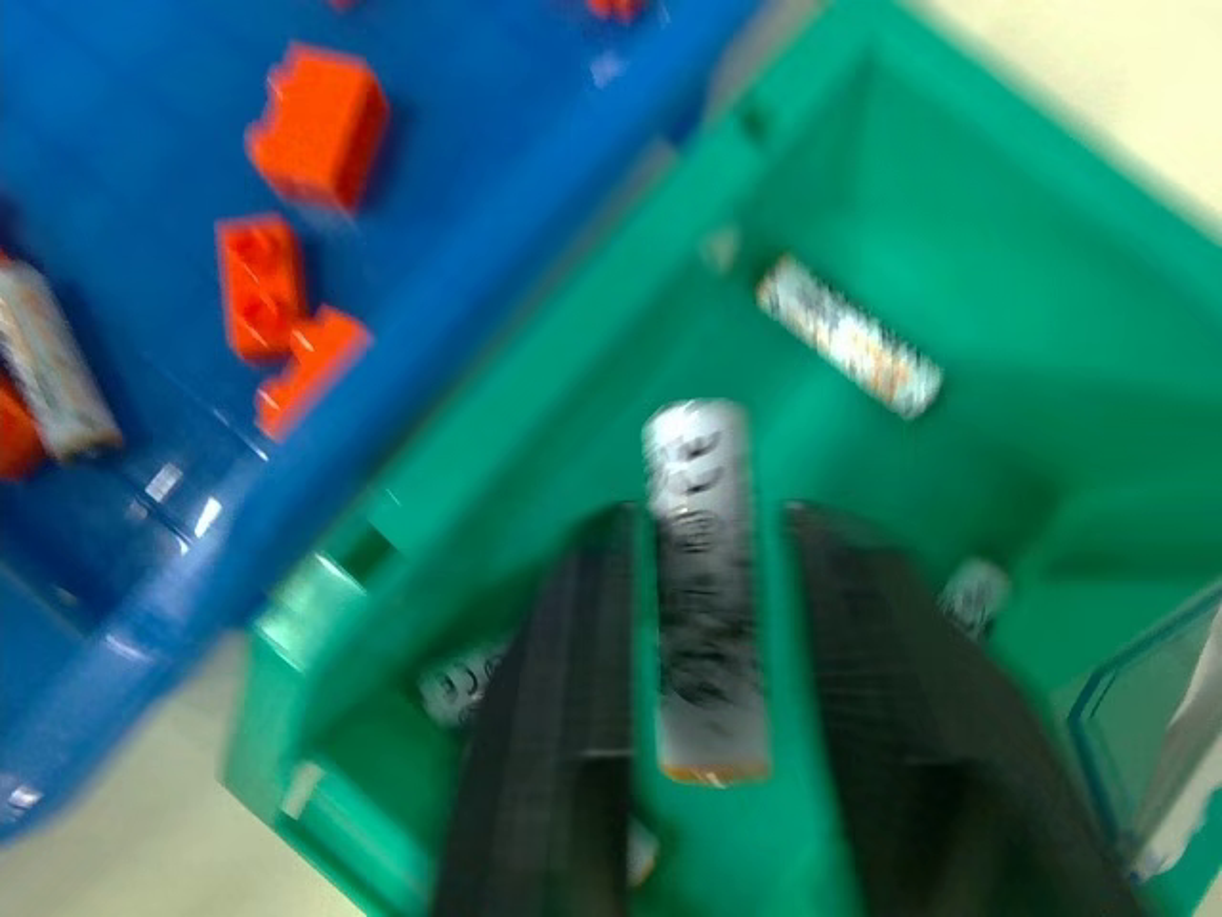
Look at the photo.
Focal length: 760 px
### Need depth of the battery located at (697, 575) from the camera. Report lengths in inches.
3.9

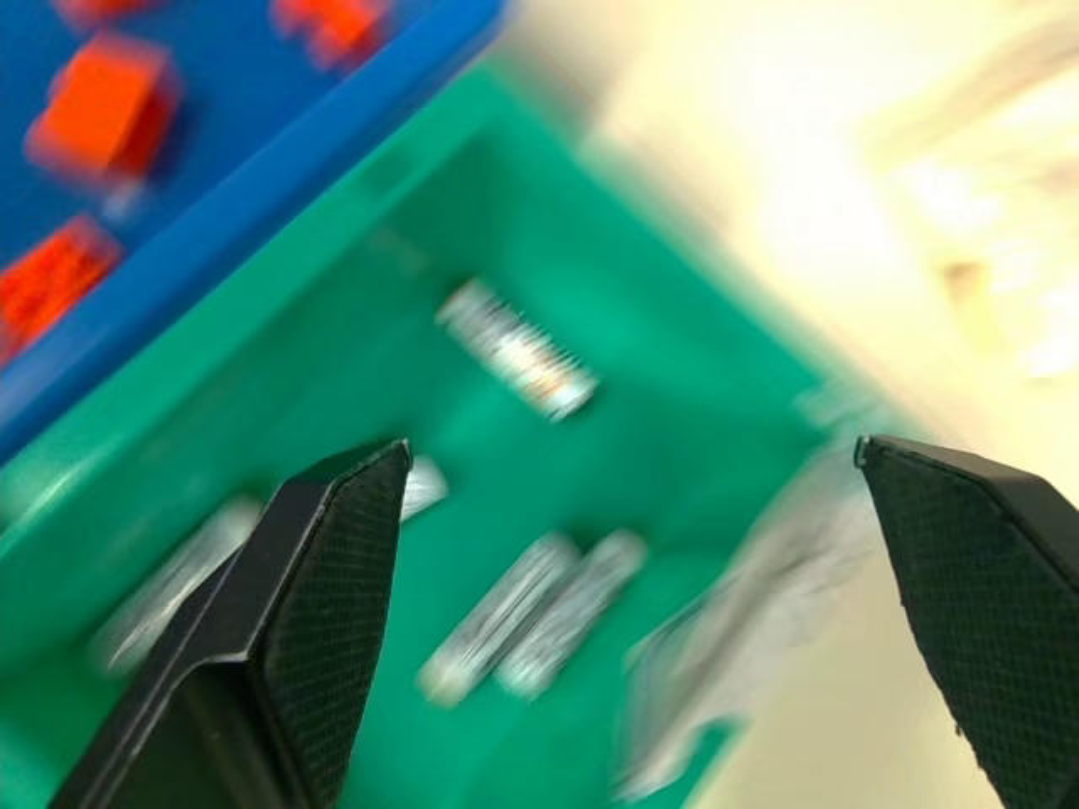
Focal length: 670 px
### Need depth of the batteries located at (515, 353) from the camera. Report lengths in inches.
8.1

